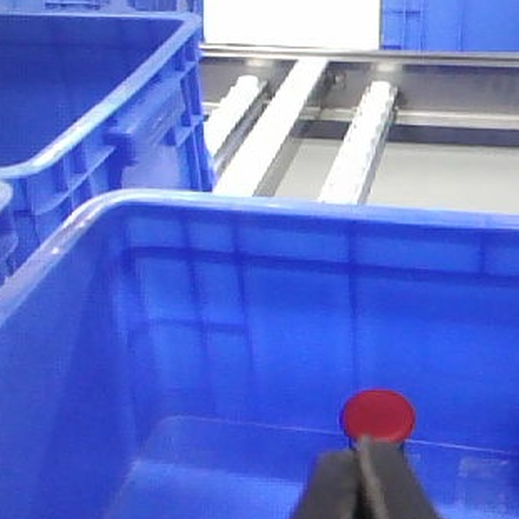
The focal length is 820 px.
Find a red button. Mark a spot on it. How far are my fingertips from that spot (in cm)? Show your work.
Where the fingertips would meet: at (360, 508), depth: about 11.7 cm
Red button: at (379, 416), depth: about 40.8 cm
Ahead = object depth - fingertip depth = 40.8 - 11.7 = 29.1 cm
Right of the fingertips: about 1.1 cm
Down from the fingertips: about 3.3 cm
Straight-line distance = sqrt(ahead^2 + right^2 + down^2) = sqrt(29.1^2 + 1.1^2 + 3.3^2) = 29.3 cm
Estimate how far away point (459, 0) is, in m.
1.187
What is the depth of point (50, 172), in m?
0.481
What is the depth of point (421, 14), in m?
1.206
